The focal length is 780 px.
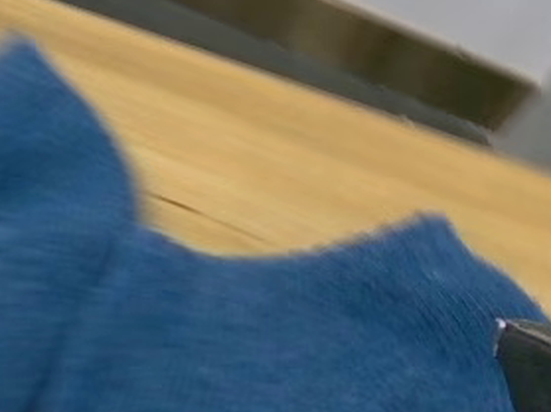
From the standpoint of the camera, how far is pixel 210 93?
7.47 inches

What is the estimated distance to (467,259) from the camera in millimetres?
164

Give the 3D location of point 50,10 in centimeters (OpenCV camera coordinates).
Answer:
(-5.8, -5.0, 19.6)

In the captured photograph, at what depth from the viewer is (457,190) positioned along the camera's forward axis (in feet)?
0.616

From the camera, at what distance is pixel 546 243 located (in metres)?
0.185

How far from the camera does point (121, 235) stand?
0.154 metres

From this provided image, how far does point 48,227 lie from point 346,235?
0.064 meters

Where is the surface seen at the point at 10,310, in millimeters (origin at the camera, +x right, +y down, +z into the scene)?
(-49, 19, 137)

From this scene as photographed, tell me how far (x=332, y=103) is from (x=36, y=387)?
0.106 m

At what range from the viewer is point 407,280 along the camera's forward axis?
16.4 cm

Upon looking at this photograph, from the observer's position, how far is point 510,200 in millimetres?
190

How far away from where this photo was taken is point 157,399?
13.8 centimetres

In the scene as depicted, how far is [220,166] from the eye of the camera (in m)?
0.175

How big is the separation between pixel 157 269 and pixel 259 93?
0.062 m

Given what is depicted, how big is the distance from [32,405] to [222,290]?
45mm

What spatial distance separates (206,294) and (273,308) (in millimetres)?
14

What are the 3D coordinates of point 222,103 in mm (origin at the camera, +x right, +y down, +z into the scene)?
(-13, -25, 188)

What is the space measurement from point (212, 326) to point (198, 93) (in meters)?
0.064
